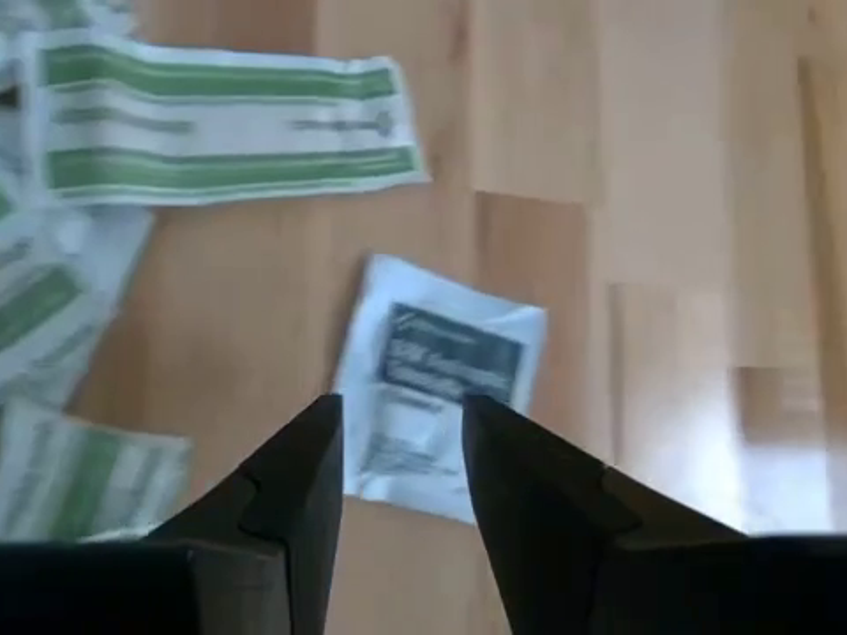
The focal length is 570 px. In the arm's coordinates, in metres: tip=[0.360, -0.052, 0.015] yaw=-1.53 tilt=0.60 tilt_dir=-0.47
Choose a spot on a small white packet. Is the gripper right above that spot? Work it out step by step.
Small white packet: at (445, 341)
Where the gripper would land: (368, 414)
Error right in the image ≈ 0.020 m
Error up in the image ≈ 0.017 m
Image right, in the arm's axes = (cos(yaw), sin(yaw)) = (cos(-1.53), sin(-1.53)) = (0.041, -0.999)
Image up, in the arm's axes = (-sin(yaw), cos(yaw)) = (0.999, 0.041)
Move = error right × image right + error up × image up = 0.020 × (0.041, -0.999) + 0.017 × (0.999, 0.041) = (0.018, -0.019) m
Target = tip + move = (0.360, -0.052) + (0.018, -0.019) = (0.378, -0.071) m
Length of the move = √(0.018² + (-0.019)²) = 0.026 m
Lined up (within 0.02 m)? 0.026 ≥ 0.02, so no
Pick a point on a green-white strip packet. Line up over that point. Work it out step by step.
Green-white strip packet: at (166, 126)
Where the gripper would land: (368, 414)
Error right in the image ≈ -0.048 m
Error up in the image ≈ 0.059 m
Image right, in the arm's axes = (cos(yaw), sin(yaw)) = (cos(-1.53), sin(-1.53)) = (0.041, -0.999)
Image up, in the arm's axes = (-sin(yaw), cos(yaw)) = (0.999, 0.041)
Move = error right × image right + error up × image up = -0.048 × (0.041, -0.999) + 0.059 × (0.999, 0.041) = (0.057, 0.050) m
Target = tip + move = (0.360, -0.052) + (0.057, 0.050) = (0.417, -0.002) m
Length of the move = √(0.057² + 0.050²) = 0.076 m
Lined up to begin with (within 0.02 m)? 0.076 ≥ 0.02, so no
